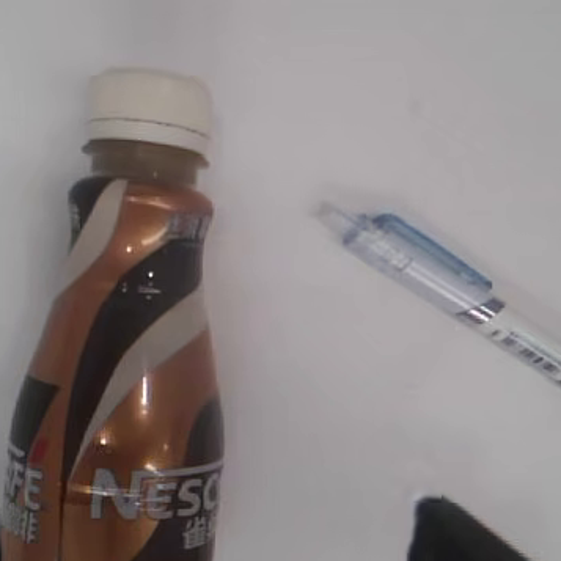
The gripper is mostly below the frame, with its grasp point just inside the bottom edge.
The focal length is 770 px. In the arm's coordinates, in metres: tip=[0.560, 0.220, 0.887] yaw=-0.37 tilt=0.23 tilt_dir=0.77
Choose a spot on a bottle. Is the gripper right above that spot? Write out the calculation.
Bottle: at (129, 456)
Going straight down, the gripper lands at: (174, 438)
Gap right in the picture ≈ -0.011 m
Gap up in the picture ≈ -0.003 m
Picture right, in the arm's axes = (cos(yaw), sin(yaw)) = (cos(-0.37), sin(-0.37)) = (0.932, -0.362)
Picture up, in the arm's axes = (-sin(yaw), cos(yaw)) = (0.362, 0.932)
Move = gap right * picture right + gap up * picture up = -0.011 * (0.932, -0.362) + (-0.003) * (0.362, 0.932) = (-0.011, 0.001) m
Goal = tip + move = (0.560, 0.220) + (-0.011, 0.001) = (0.549, 0.221) m
Length of the move = sqrt((-0.011)^2 + 0.001^2) = 0.011 m
Lined up (within 0.02 m)? 0.011 < 0.02, so yes
